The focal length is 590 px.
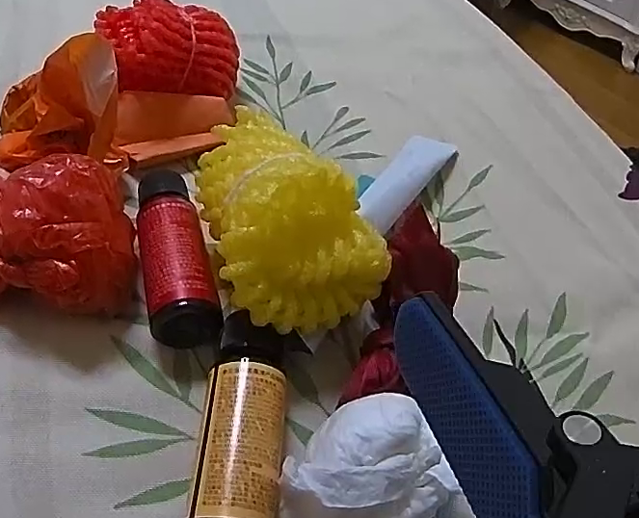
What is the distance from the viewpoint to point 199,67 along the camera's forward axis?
0.25 m

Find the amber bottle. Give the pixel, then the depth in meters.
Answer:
(237, 443), 0.154 meters

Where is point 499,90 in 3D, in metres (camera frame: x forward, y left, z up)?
(0.324, -0.108, 0.091)

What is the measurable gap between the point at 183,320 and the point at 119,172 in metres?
0.08

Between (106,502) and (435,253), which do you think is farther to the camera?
(435,253)

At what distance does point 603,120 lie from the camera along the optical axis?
1493 millimetres

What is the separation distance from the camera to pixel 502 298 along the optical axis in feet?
0.74

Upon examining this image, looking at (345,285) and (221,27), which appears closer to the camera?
(345,285)

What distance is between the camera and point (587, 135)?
30.5 cm

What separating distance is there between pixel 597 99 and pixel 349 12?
1458 millimetres

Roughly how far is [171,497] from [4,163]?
132 mm

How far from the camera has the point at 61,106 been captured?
19.9 cm

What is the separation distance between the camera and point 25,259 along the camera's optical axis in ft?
0.57

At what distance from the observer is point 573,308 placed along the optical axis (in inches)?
8.95

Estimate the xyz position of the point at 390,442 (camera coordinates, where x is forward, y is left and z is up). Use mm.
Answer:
(141, -19, -45)

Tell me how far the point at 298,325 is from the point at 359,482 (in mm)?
59

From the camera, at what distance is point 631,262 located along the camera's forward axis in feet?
0.81

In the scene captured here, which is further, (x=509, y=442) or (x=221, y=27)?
(x=221, y=27)
